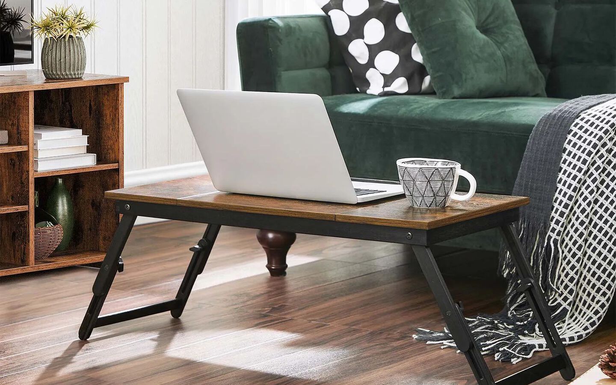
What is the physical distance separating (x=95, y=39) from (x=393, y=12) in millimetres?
1188

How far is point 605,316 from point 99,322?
4.12 feet

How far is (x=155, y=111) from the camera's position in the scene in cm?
588

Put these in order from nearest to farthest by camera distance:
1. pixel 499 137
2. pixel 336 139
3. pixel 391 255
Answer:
pixel 336 139
pixel 499 137
pixel 391 255

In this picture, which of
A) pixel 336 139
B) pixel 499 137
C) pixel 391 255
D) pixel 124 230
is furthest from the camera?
pixel 391 255

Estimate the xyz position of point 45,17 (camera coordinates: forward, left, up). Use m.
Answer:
(5.07, 0.87, 0.58)

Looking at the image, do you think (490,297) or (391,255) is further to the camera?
(391,255)

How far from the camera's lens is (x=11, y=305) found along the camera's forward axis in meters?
3.84

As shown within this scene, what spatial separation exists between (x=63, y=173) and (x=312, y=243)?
108 cm

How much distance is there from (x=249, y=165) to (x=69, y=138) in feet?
5.10

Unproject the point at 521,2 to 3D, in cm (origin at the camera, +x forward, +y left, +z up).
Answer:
(510, -71, 63)

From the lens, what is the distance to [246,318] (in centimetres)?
367

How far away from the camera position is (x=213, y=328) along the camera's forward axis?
353cm

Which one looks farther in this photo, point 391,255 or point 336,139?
point 391,255

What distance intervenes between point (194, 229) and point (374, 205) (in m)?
2.80

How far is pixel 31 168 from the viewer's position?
4.24 m

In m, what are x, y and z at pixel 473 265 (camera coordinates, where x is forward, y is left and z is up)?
(4.70, -0.51, -0.22)

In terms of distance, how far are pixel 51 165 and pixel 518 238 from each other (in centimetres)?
173

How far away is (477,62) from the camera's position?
4521mm

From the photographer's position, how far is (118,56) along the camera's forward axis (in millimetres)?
5586

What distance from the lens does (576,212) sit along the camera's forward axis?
351 cm

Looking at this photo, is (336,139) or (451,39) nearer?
(336,139)

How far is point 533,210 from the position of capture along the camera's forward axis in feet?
11.7
